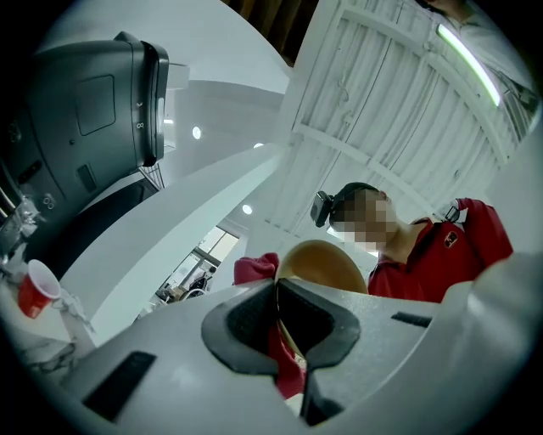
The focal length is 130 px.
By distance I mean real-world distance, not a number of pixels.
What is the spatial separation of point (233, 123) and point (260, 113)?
0.694 meters

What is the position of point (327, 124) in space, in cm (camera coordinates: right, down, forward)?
(70.0, -117.8, 138.1)

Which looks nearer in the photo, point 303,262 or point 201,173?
point 303,262

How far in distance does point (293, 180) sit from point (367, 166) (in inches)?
42.94

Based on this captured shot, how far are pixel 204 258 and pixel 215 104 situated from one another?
18.768 feet

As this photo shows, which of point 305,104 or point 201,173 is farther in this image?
point 305,104

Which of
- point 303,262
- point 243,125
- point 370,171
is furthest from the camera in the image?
point 243,125

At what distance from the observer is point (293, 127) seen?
4.418 ft

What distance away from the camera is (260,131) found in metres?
2.378

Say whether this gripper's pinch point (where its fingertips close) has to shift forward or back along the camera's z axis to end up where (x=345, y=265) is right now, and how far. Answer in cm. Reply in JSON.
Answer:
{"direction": "forward", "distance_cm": 2.7}

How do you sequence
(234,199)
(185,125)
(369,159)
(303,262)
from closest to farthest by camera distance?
(303,262), (234,199), (369,159), (185,125)

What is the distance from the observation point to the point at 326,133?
53.03 inches

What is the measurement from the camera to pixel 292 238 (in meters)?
2.697

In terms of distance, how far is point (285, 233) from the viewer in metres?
2.741

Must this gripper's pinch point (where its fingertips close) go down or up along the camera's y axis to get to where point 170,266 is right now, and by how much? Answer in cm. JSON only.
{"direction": "down", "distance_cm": 15.6}

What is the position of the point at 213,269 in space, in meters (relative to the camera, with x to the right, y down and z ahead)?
(-2.591, 2.364, 5.052)

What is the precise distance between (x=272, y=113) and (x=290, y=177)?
1397mm

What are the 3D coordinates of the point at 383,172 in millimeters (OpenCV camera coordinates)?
(1454, -560, 1324)

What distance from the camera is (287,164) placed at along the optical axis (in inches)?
74.69

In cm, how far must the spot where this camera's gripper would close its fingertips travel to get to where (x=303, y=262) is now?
3.9

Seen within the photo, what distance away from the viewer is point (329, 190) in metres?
1.893

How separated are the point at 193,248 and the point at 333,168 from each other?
1887 mm

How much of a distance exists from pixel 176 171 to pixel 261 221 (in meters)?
4.070

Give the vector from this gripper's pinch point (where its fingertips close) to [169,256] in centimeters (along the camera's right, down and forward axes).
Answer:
(-40.6, 10.3, 29.2)

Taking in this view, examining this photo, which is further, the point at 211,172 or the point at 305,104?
the point at 305,104

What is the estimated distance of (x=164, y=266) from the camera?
386mm

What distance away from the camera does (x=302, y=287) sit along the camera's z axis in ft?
0.277
